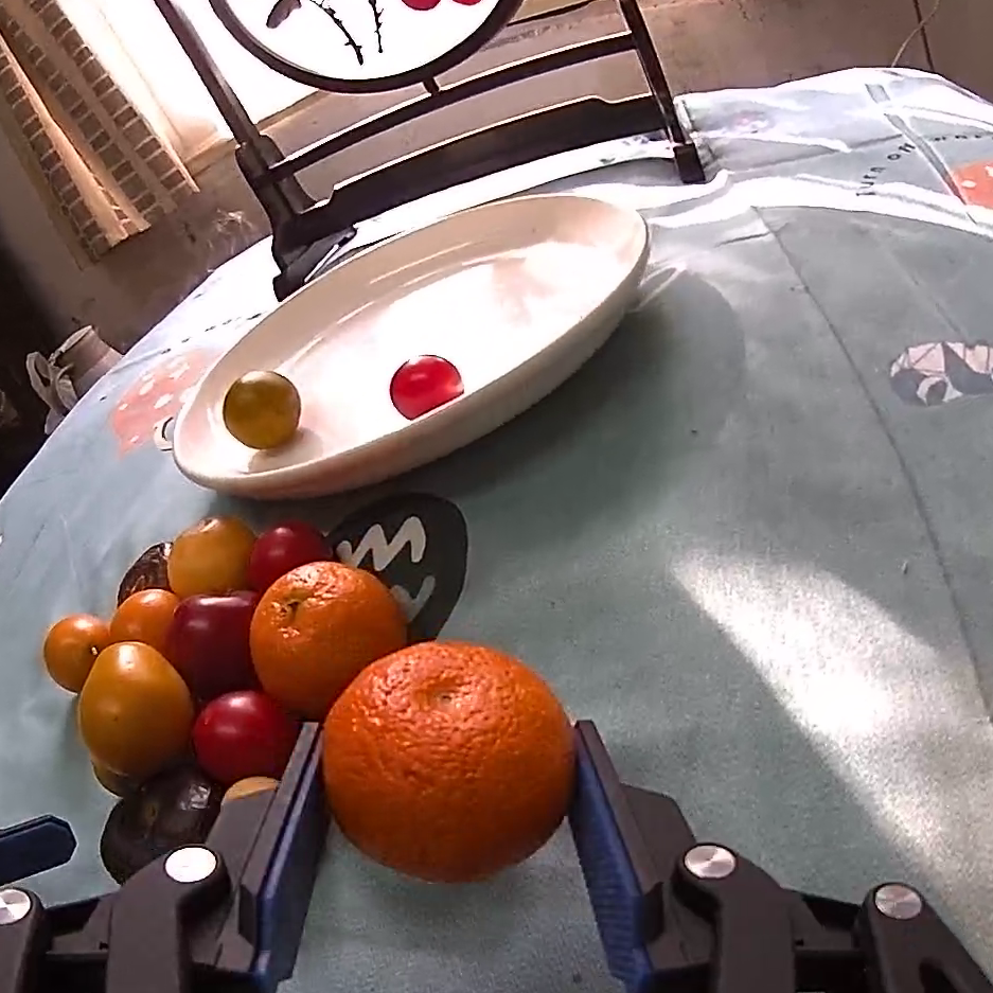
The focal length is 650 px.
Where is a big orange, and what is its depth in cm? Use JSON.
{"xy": [447, 746], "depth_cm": 9.6}
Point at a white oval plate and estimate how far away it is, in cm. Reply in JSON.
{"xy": [512, 287], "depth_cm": 32.1}
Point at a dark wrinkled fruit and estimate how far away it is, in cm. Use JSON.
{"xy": [171, 813], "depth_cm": 16.1}
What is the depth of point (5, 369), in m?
1.295
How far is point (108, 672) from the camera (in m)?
0.175
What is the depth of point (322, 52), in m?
0.406
